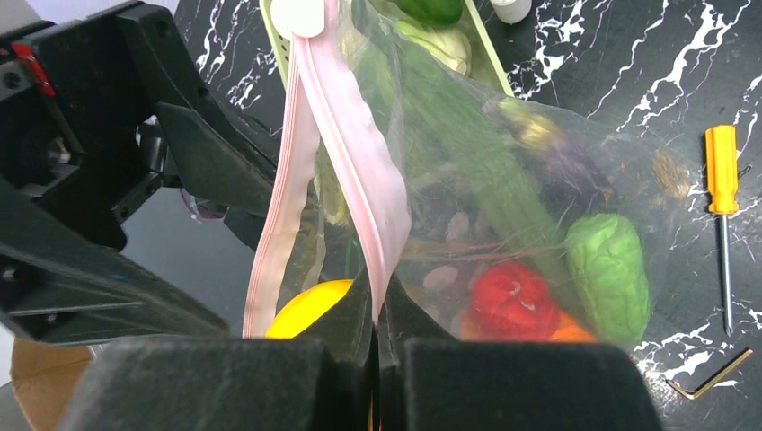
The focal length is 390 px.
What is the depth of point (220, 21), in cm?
60.9
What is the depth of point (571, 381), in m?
0.033
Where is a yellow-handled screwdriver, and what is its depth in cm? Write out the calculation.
Location: (721, 135)
Edges: (720, 126), (731, 334)
Size in the image = sqrt((731 - 720)^2 + (334 - 126)^2) = 208 px
Actual size ≈ 16.3 cm
Depth = focal length * actual size / size in the image = 390 * 16.3 / 208 = 30.6 cm
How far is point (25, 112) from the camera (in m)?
0.151
